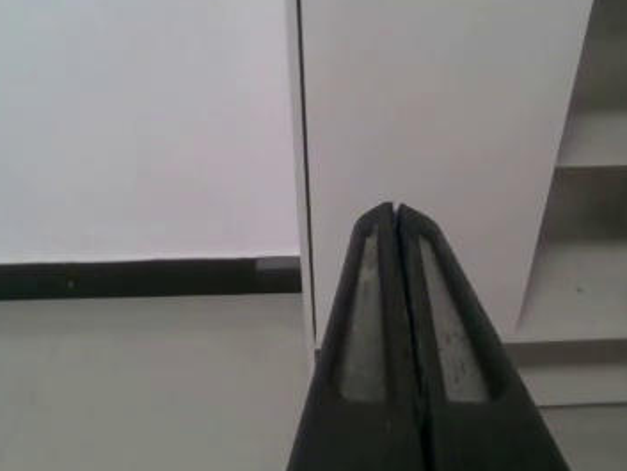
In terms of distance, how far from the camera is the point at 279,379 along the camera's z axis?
764 mm

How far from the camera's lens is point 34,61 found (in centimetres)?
71.4

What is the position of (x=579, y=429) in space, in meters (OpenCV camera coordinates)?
(0.334, 0.243, 0.698)

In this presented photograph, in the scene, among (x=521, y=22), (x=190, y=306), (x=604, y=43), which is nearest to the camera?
(x=521, y=22)

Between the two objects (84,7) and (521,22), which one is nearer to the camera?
(521,22)

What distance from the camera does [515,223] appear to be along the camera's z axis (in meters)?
0.547

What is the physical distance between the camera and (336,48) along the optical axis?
1.473ft

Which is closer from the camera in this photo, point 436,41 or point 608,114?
point 436,41

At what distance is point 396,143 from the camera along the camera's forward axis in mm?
496

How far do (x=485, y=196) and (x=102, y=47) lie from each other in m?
0.485

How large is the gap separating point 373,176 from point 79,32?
1.376 feet

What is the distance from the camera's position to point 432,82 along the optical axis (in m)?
0.467

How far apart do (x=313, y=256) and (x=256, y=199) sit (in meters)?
0.272

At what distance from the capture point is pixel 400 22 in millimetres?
440

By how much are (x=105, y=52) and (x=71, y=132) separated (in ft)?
0.389

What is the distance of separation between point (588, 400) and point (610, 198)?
28.9cm

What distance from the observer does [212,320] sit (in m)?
0.848

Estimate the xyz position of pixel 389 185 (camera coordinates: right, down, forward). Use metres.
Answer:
(0.068, -0.045, 0.519)

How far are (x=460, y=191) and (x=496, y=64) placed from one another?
0.385 ft

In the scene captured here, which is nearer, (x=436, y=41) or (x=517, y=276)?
(x=436, y=41)

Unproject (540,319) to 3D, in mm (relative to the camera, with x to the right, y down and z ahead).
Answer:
(268, 99, 666)

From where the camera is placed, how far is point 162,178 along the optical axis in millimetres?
794

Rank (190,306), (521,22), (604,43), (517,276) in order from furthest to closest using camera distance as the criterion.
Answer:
(190,306), (604,43), (517,276), (521,22)
